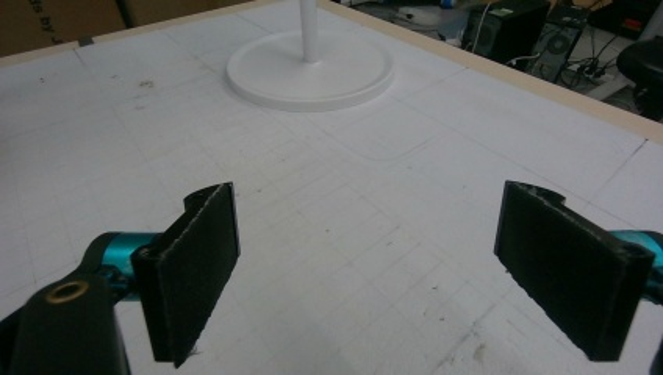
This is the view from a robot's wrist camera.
The z-distance from the camera to the point at (36, 322) is 52 mm.
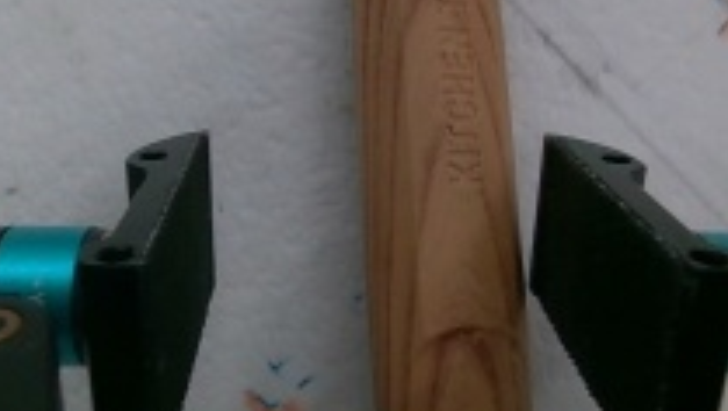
The z-distance from the camera to the point at (102, 301) is 69 mm.
